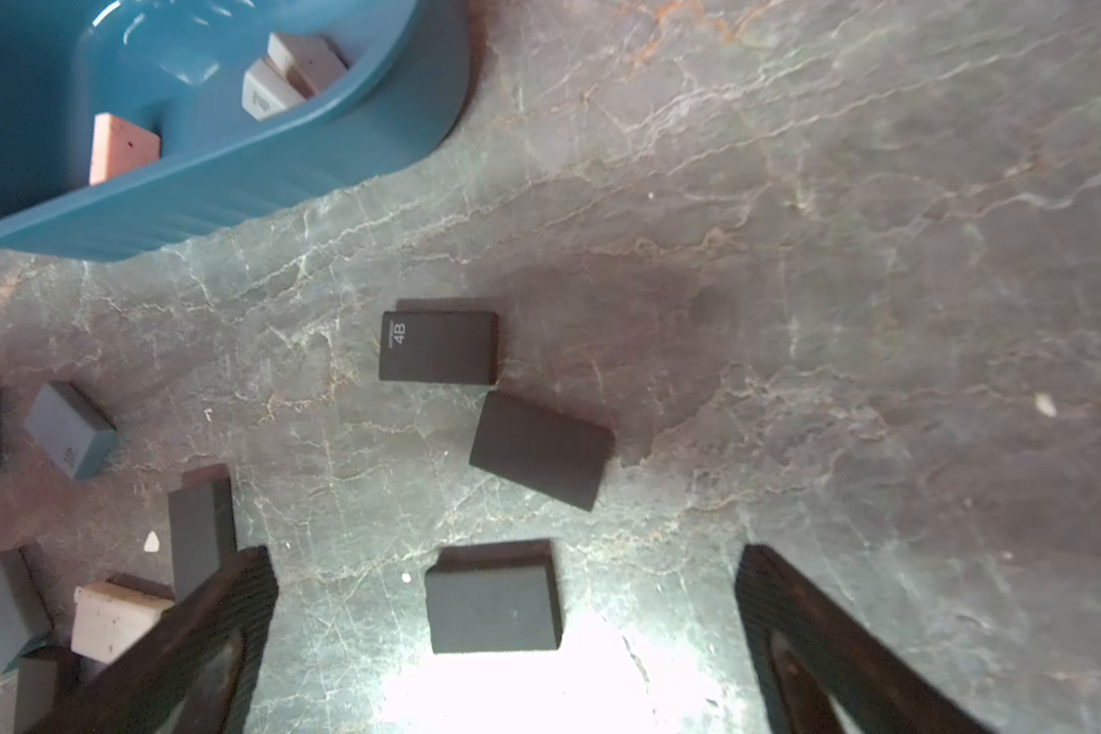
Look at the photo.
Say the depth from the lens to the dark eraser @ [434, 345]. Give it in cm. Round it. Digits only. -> 18
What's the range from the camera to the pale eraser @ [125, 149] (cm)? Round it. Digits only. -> 22
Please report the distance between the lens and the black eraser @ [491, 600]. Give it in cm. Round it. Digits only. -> 16
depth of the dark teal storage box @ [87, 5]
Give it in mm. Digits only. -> 250
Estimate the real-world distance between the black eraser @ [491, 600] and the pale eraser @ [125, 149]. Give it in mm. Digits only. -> 243
